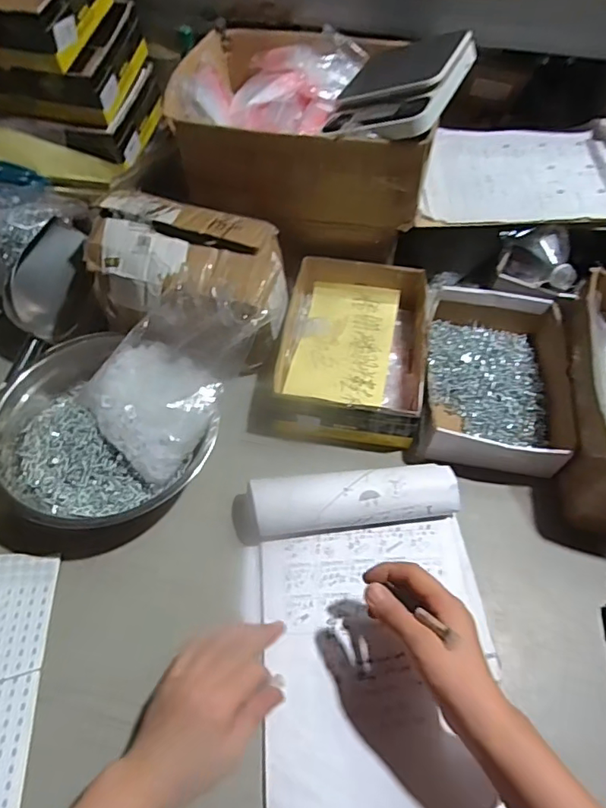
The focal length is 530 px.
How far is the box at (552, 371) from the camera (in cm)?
68.7
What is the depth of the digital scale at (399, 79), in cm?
63.8
